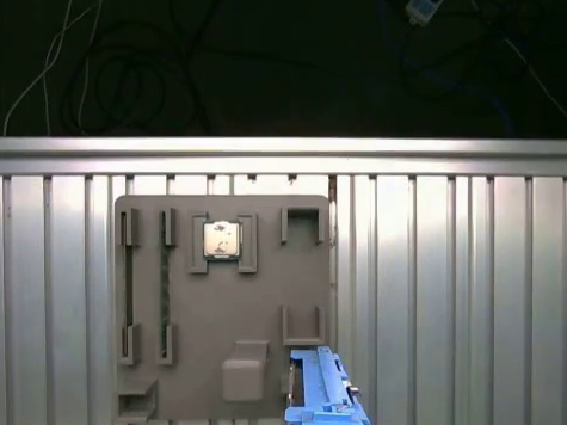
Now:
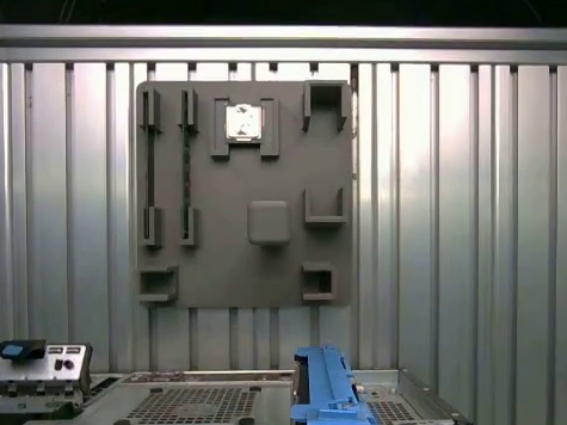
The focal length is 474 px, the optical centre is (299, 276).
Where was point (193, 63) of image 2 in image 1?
[172, 175]
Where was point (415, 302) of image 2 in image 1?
[394, 410]
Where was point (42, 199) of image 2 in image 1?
[21, 311]
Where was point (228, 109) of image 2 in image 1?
[206, 226]
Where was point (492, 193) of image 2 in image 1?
[469, 302]
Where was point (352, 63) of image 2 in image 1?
[330, 175]
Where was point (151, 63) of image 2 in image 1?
[129, 175]
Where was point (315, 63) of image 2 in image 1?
[294, 175]
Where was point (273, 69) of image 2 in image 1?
[252, 179]
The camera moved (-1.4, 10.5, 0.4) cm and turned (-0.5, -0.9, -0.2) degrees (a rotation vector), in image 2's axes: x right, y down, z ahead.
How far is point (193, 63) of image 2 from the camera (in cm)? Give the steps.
Same point in image 1: (172, 175)
Lens distortion: small
With the camera's turn undone = (172, 175) rotated by (0.5, 0.9, 0.2) degrees = (180, 171)
Disparity in y = 171 - 63 = 108 px
Pixels from centre = 171 - 276 = -105 px
Depth = (focal length * move down - pixels from centre * move ahead) / disparity = (474 * 10.5 - (-105) * 0.4) / 108 = (4977 - (-42)) / 108 = 5019 / 108 = 46.5 cm
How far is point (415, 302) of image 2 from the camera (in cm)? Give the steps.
Same point in image 1: (394, 410)
Lens distortion: small
With the camera's turn undone = (394, 410) rotated by (0.5, 0.9, 0.2) degrees = (401, 406)
Disparity in y = 406 - 302 = 104 px
Pixels from centre = 406 - 276 = 130 px
Depth = (focal length * move down - pixels from centre * move ahead) / disparity = (474 * 10.5 - 130 * 0.4) / 104 = (4977 - 52) / 104 = 4925 / 104 = 47.4 cm
